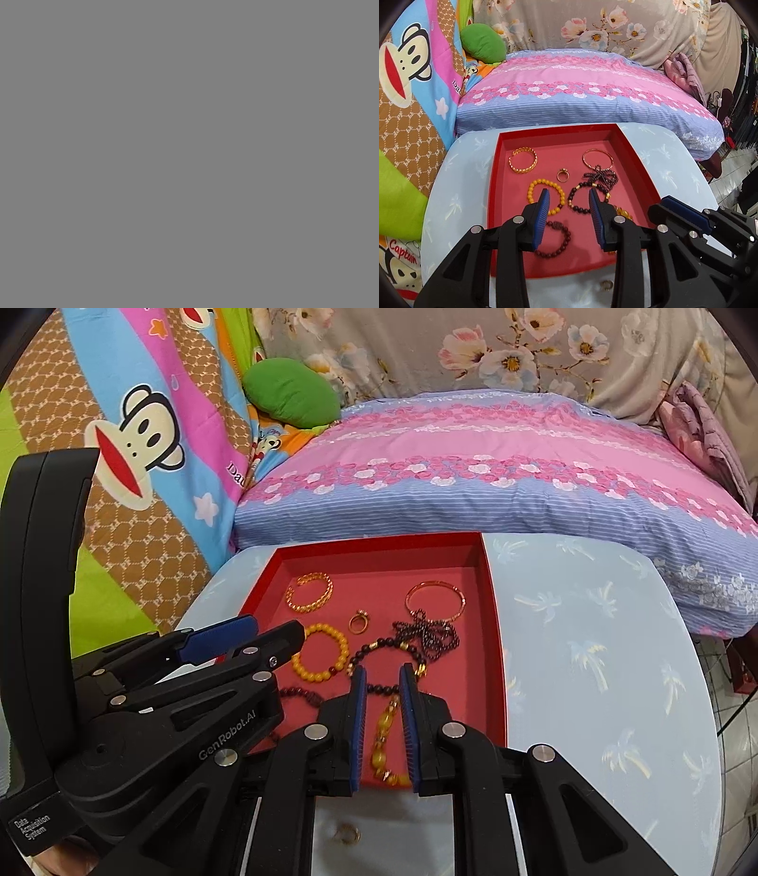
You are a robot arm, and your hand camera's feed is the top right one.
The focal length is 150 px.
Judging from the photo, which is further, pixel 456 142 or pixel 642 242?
pixel 456 142

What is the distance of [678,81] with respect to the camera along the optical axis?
751mm

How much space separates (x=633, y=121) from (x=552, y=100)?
0.258m

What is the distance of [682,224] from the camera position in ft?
0.233

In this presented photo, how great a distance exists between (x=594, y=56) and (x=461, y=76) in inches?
31.65

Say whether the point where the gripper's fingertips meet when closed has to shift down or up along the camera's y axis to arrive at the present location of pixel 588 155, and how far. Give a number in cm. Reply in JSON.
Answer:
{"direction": "up", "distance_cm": 3.2}

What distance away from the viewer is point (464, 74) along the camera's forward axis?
413mm

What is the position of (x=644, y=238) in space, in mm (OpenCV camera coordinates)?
(42, 47, 62)

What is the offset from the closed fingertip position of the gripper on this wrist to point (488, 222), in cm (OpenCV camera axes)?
(-9.9, 5.0, 1.5)

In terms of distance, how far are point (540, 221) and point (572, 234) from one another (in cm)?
12.9

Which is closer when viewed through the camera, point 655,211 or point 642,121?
point 655,211

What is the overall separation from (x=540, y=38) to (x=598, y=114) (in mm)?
852

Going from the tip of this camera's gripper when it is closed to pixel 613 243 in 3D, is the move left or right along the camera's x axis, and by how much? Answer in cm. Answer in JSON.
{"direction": "right", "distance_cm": 2.4}

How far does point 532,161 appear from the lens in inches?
10.76

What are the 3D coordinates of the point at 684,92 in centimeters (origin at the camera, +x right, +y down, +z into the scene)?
(81.4, -43.2, 71.0)

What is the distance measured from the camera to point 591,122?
40.8 centimetres

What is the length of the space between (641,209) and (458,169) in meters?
0.367

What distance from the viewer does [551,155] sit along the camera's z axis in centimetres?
28.5

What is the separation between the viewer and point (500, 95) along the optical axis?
0.384 m

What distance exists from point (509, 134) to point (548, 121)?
16.0 cm

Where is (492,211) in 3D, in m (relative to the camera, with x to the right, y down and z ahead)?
(-0.103, 0.078, 0.166)

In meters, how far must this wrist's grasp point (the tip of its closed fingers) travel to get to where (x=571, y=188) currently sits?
0.114

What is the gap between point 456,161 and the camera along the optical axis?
10.24 inches

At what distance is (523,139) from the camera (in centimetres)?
27.4

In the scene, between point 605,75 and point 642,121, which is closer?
point 642,121

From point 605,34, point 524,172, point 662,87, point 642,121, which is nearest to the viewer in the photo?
point 524,172

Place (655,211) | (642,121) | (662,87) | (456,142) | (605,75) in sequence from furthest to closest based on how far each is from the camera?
(662,87) > (605,75) > (642,121) > (456,142) > (655,211)
